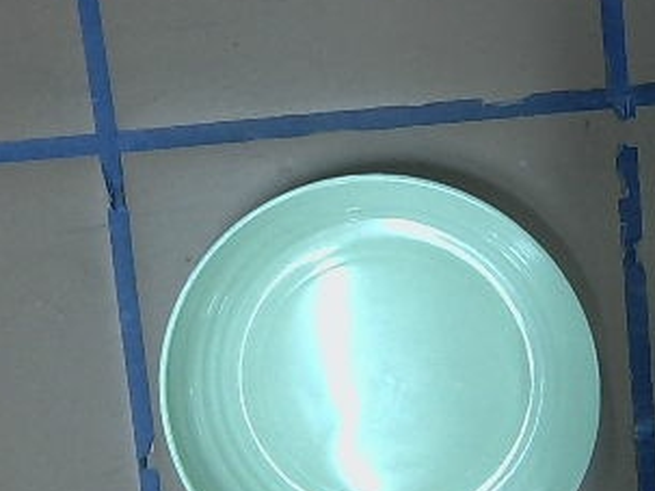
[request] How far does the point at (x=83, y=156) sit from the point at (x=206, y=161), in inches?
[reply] Best guess: 2.3 in.
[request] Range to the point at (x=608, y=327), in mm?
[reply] It's about 462 mm away.
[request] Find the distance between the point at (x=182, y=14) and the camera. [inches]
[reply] I'd say 18.6 in.
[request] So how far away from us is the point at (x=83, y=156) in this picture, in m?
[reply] Close to 0.490 m.
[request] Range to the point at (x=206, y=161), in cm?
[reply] 48.1 cm.
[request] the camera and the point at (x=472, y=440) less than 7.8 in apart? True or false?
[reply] False
